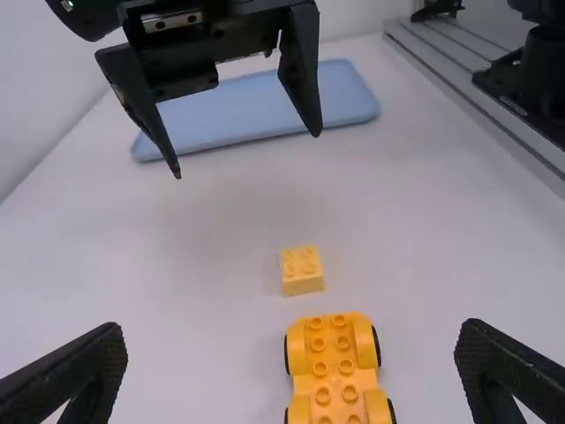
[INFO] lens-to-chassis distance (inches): 8.3
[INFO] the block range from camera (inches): 11.1
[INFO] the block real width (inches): 1.3
